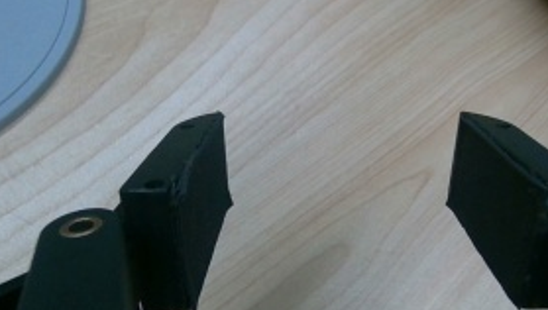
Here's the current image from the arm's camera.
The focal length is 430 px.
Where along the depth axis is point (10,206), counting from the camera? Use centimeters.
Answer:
It's about 15.5 centimeters away.
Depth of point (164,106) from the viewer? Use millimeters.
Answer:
Estimated at 177 millimeters.
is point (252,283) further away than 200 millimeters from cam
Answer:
no
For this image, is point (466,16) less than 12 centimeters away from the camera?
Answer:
no
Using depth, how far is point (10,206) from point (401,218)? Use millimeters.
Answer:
They're about 142 millimeters apart.
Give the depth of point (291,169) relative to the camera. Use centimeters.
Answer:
Point (291,169) sits about 17.1 centimeters away.
